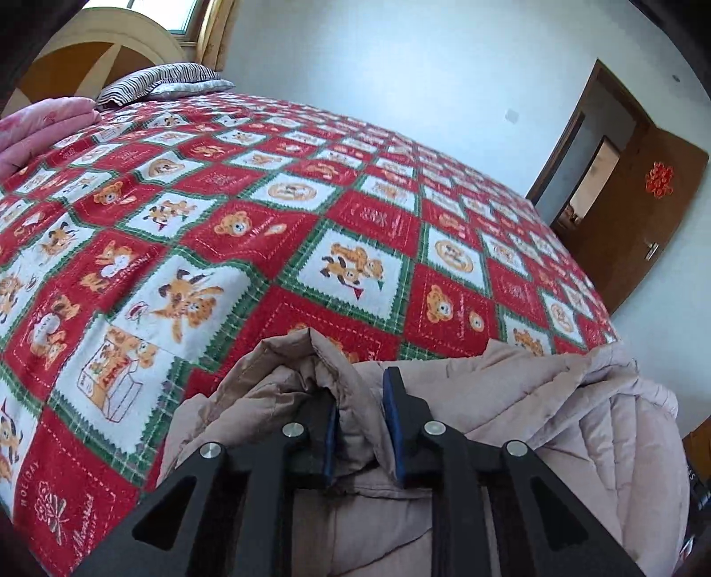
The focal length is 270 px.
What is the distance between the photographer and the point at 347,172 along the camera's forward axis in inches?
14.03

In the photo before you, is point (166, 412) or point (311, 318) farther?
point (311, 318)

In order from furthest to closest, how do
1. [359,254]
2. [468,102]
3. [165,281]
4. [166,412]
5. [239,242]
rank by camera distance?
[468,102]
[359,254]
[239,242]
[165,281]
[166,412]

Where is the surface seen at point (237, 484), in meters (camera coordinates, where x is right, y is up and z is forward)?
(-0.037, -0.054, 0.064)

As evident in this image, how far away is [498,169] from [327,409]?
2.131 meters

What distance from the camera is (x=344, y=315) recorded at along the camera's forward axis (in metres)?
0.184

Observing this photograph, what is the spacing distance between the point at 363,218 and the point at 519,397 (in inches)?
8.52

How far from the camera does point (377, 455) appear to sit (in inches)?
3.58

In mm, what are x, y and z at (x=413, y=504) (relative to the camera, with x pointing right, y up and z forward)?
(22, -81, 88)

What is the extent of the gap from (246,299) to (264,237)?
6.5 centimetres

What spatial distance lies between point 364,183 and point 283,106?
742mm

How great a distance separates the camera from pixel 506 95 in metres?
1.238

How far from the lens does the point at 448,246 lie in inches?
11.68

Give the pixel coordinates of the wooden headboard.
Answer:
(93, 48)

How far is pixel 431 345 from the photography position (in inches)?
7.45

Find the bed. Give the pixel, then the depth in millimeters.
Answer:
[310,199], 264 millimeters

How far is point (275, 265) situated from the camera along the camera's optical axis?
0.186 meters

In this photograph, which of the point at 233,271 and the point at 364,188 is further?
the point at 364,188

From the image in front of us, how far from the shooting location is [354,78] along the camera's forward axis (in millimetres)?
1368
